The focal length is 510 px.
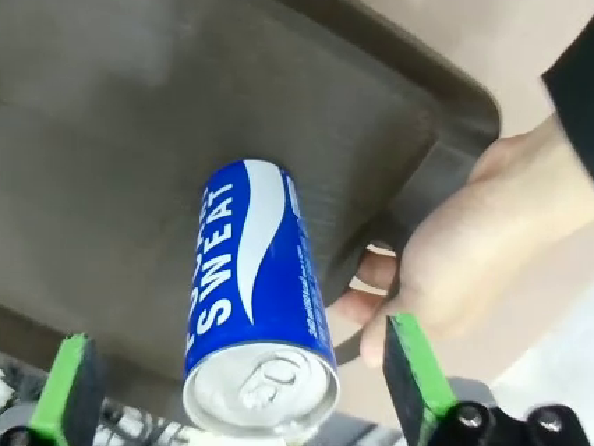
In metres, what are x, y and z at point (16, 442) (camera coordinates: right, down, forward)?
(-0.057, 0.046, 0.087)

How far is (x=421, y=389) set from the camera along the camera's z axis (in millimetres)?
112

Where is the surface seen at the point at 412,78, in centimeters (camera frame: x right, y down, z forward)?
(5.8, -7.2, 24.4)

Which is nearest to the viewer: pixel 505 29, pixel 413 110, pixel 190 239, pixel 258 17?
pixel 258 17

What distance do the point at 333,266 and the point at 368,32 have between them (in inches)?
5.63

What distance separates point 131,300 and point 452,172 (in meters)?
0.210

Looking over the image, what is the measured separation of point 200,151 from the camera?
0.259 m

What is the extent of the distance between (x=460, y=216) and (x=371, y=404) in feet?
1.629

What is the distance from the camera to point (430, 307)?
0.237m

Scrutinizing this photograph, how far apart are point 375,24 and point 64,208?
19.5 centimetres

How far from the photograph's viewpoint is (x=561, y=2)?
0.403 metres

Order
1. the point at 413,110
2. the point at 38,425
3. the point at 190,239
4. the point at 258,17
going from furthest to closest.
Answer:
the point at 190,239
the point at 413,110
the point at 258,17
the point at 38,425

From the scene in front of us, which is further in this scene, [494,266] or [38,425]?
[494,266]

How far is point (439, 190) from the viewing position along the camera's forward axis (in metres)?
0.277

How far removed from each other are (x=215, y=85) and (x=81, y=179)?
3.61 inches

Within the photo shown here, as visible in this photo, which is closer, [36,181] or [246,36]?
[246,36]

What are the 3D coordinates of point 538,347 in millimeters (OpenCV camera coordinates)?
(925, 478, 1751)

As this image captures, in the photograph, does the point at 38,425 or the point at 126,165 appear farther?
the point at 126,165

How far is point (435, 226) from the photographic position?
0.760 feet

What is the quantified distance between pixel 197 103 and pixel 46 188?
0.101m

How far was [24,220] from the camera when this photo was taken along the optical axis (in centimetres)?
27.0

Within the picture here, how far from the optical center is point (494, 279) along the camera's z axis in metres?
0.233

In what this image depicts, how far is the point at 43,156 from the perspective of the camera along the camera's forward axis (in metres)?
0.251
